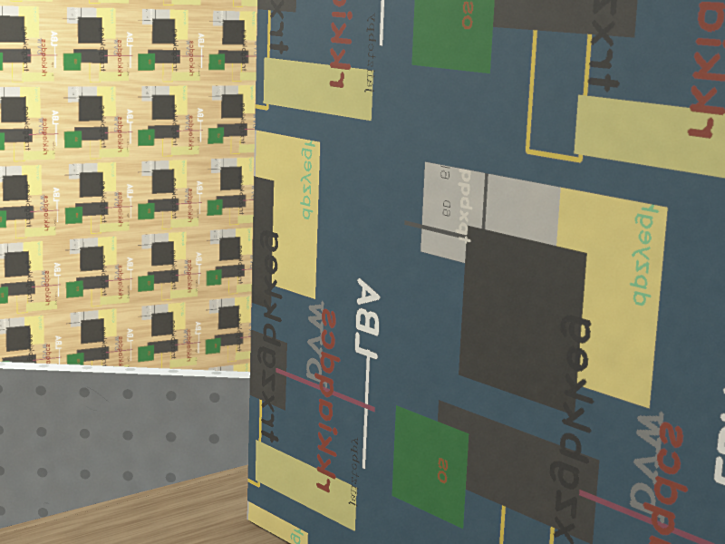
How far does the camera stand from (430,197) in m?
0.338

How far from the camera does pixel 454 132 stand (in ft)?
1.079

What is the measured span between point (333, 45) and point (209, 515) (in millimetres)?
160

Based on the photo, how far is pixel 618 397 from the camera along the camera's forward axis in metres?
0.299

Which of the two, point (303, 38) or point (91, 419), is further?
point (91, 419)

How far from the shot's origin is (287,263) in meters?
0.387

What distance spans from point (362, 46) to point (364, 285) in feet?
0.213

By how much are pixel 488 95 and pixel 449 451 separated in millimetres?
94

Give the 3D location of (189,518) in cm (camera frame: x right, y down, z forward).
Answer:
(-5.5, 7.9, 42.0)

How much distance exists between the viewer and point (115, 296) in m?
2.838

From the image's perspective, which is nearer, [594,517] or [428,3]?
[594,517]

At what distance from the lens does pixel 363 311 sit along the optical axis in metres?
0.364

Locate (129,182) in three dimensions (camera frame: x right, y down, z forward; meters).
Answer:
(-0.499, -0.191, 2.799)

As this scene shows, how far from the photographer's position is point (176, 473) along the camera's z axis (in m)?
1.267

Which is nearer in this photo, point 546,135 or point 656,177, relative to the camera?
point 656,177

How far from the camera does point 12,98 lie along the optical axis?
8.660 ft

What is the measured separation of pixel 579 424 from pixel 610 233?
47 mm

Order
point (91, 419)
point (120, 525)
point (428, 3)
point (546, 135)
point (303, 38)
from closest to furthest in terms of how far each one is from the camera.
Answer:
point (546, 135) → point (428, 3) → point (303, 38) → point (120, 525) → point (91, 419)

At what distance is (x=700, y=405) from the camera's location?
0.283 metres

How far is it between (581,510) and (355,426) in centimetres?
8.2

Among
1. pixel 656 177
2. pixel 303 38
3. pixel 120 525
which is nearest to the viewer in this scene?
pixel 656 177

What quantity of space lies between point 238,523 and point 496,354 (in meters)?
0.131

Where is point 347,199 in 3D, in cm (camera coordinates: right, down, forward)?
(-0.4, -2.0, 36.3)
